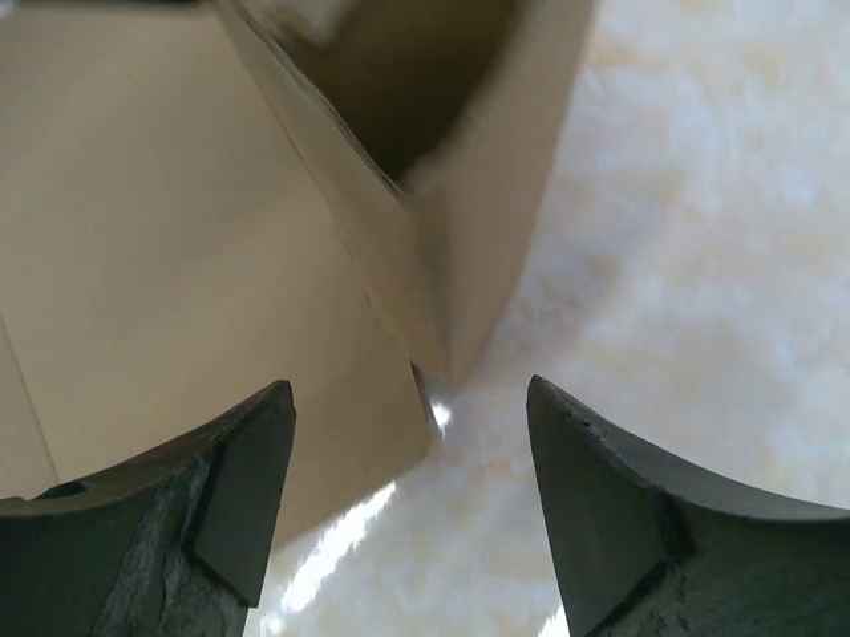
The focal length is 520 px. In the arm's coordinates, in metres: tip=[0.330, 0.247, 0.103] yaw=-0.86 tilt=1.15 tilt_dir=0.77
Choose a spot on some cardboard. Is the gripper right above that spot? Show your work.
Cardboard: at (178, 278)
Where the gripper would land: (441, 421)
Error right in the picture: about -0.135 m
Error up in the picture: about 0.074 m
Picture right, in the arm's axes = (cos(yaw), sin(yaw)) = (cos(-0.86), sin(-0.86)) = (0.652, -0.758)
Picture up, in the arm's axes = (-sin(yaw), cos(yaw)) = (0.758, 0.652)
Move = error right * picture right + error up * picture up = -0.135 * (0.652, -0.758) + 0.074 * (0.758, 0.652) = (-0.032, 0.151) m
Goal = tip + move = (0.330, 0.247) + (-0.032, 0.151) = (0.298, 0.398) m
Length of the move = sqrt((-0.032)^2 + 0.151^2) = 0.154 m
Lined up (within 0.02 m)? 0.154 >= 0.02, so no
